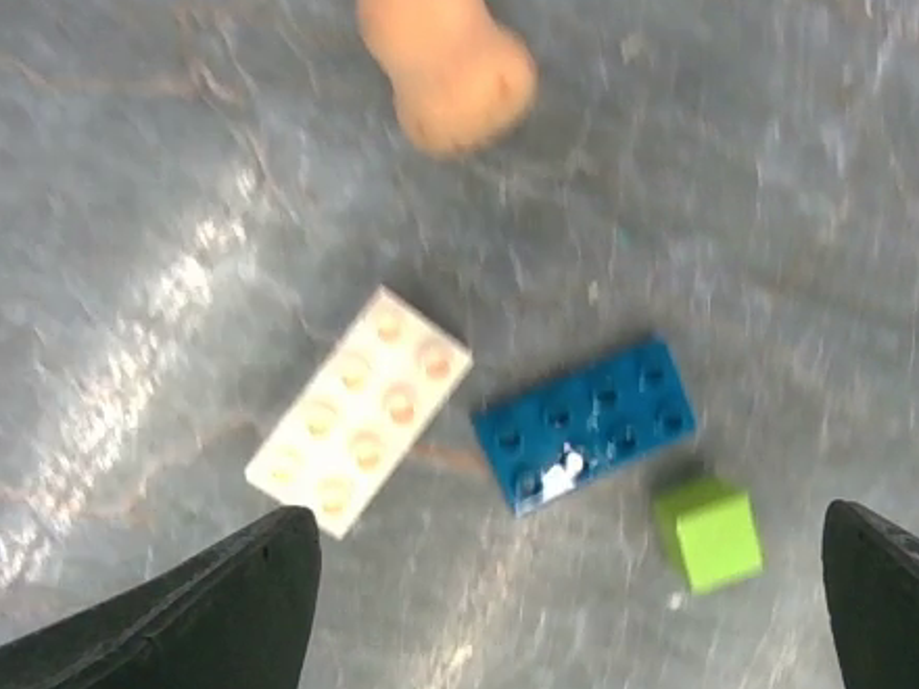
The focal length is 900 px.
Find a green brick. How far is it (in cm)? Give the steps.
Position in the image: (702, 510)
Opposite edges: (694, 480), (723, 584)
Size in pixels = sqrt((723 - 694)^2 + (584 - 480)^2) = 108 px
Actual size: about 3.4 cm
Depth = focal length * actual size / size in pixels = 900 * 3.4 / 108 = 28.3 cm
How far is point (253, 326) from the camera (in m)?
0.26
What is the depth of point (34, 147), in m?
0.23
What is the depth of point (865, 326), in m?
0.30
